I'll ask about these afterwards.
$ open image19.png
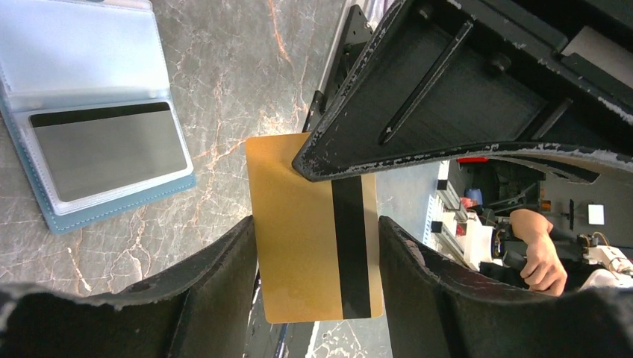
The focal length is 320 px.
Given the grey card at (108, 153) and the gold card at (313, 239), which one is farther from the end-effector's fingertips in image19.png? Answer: The grey card.
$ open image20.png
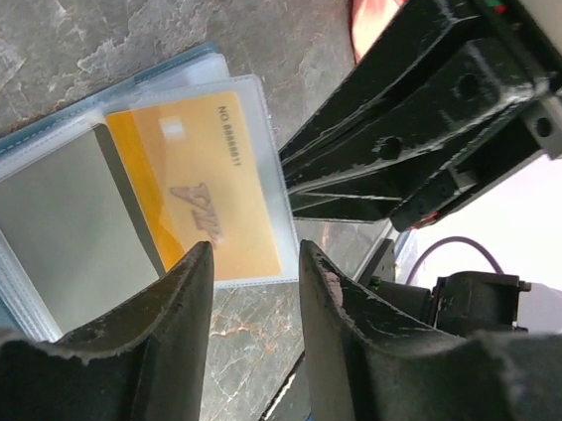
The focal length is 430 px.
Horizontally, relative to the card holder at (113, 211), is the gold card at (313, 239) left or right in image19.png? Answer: Right.
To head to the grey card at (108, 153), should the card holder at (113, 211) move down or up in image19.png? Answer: Up.
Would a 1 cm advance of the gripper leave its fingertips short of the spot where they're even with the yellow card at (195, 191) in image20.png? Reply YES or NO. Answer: YES.
